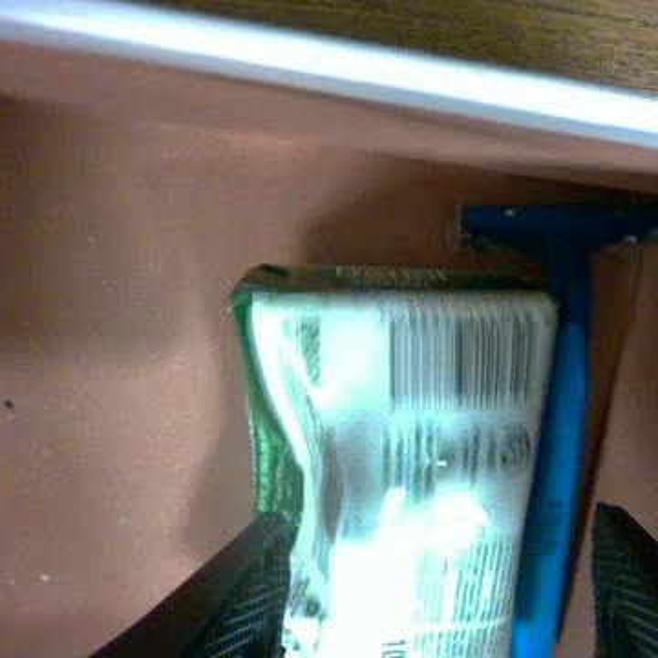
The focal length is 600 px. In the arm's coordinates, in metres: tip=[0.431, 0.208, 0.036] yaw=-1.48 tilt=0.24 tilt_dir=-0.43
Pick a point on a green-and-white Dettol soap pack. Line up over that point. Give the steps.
Green-and-white Dettol soap pack: pixel (397, 355)
Going straight down, the gripper lands at: (411, 511)
Error right in the image ≈ -0.002 m
Error up in the image ≈ 0.028 m
Image right, in the arm's axes = (cos(yaw), sin(yaw)) = (cos(-1.48), sin(-1.48)) = (0.091, -0.996)
Image up, in the arm's axes = (-sin(yaw), cos(yaw)) = (0.996, 0.091)
Move = error right × image right + error up × image up = -0.002 × (0.091, -0.996) + 0.028 × (0.996, 0.091) = (0.028, 0.005) m
Goal = tip + move = (0.431, 0.208) + (0.028, 0.005) = (0.459, 0.213) m
Length of the move = √(0.028² + 0.005²) = 0.028 m
Lined up already (within 0.02 m)? 0.028 ≥ 0.02, so no
